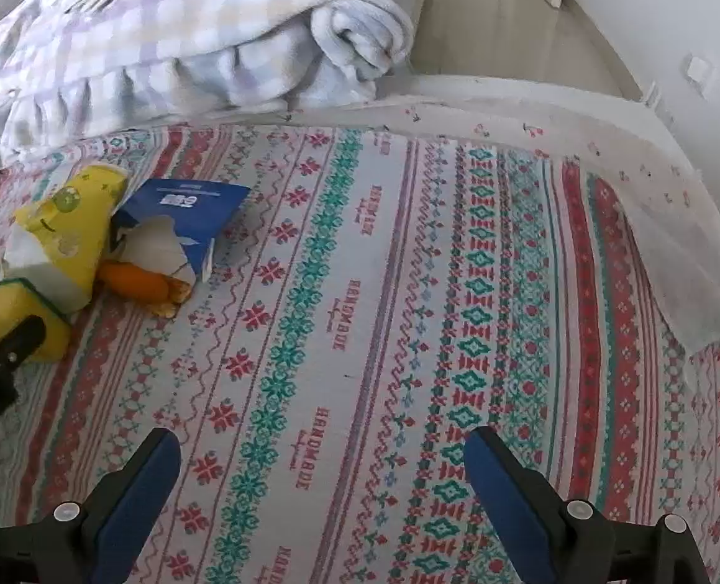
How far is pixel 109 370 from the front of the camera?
0.19m

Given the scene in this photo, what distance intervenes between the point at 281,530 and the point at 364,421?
0.215ft

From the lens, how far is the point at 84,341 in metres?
0.20

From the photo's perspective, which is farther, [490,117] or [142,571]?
[490,117]

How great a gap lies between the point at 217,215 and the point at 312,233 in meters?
0.06

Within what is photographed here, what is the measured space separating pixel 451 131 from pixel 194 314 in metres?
0.22

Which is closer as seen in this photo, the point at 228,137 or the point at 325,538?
the point at 325,538

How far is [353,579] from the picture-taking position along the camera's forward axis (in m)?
0.14

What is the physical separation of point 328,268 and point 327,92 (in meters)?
0.14

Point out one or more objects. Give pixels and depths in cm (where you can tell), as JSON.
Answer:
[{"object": "thin white sheet", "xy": [693, 262]}, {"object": "bedspread", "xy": [382, 326], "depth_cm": 19.4}, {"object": "sponge", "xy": [3, 320], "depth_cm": 14.6}]

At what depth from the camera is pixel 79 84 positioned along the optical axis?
0.22 metres

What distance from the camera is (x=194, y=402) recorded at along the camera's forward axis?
179mm

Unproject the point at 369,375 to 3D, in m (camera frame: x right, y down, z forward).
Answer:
(0.005, 0.040, 0.183)

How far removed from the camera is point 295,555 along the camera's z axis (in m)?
0.14

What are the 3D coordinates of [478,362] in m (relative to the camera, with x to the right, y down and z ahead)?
(0.059, 0.034, 0.182)

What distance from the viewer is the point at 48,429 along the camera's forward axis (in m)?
0.17

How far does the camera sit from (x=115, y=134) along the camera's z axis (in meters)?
0.28
